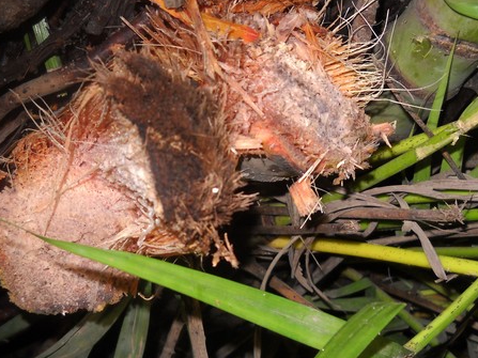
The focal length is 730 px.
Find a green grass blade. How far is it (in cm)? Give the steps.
Position in the image: (221, 295)
Endpoints: (42, 237), (335, 331)
Span in the image = √((335 - 42)² + (331 - 237)²) = 308 px
Physical span ≈ 16.7 cm
Depth = focal length · physical span / span in the image = 730 · 16.7 / 308 = 39.6 cm
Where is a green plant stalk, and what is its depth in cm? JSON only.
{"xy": [471, 113], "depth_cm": 47.2}
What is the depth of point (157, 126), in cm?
34.3
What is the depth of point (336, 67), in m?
0.424
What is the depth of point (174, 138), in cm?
34.2
